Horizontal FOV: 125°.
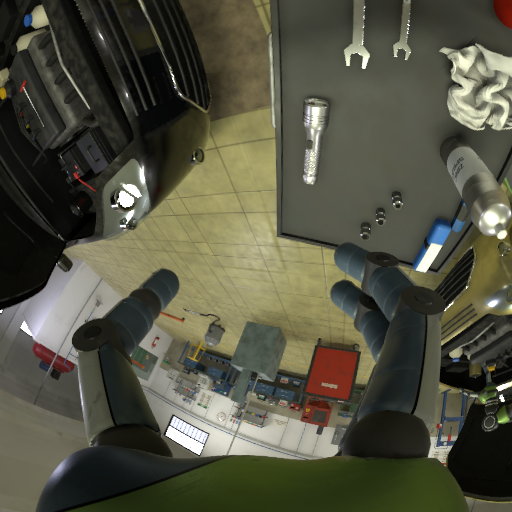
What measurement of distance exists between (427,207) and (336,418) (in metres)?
6.97

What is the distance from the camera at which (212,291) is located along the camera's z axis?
3.41 meters

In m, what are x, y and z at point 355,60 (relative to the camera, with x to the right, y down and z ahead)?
(0.151, -0.296, 0.247)

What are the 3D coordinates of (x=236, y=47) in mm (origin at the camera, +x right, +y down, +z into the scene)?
(-104, -1117, 910)

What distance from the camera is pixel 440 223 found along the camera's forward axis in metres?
0.38

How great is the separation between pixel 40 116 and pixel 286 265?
224.1 centimetres

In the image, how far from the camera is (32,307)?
4.82m

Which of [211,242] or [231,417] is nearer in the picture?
[211,242]

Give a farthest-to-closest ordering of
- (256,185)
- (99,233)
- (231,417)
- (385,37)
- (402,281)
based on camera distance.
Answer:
(231,417)
(256,185)
(99,233)
(385,37)
(402,281)

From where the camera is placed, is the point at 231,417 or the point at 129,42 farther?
the point at 231,417

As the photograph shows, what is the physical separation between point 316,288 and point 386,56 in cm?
233.8

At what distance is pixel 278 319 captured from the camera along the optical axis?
11.153 feet

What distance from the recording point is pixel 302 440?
199.56 inches

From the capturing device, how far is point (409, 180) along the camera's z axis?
1.204 feet

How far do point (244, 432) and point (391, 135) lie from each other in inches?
301.07

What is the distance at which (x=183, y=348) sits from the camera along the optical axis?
8.25m

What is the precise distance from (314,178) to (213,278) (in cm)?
276.1

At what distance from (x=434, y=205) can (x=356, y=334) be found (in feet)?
10.04

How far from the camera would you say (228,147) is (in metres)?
1.47

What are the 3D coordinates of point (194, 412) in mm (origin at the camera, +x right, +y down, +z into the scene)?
(-2034, 5175, 6417)

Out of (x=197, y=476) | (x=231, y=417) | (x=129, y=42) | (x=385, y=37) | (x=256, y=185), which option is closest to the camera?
(x=197, y=476)

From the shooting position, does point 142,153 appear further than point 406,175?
Yes

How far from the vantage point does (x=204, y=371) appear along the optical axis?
7.40 m
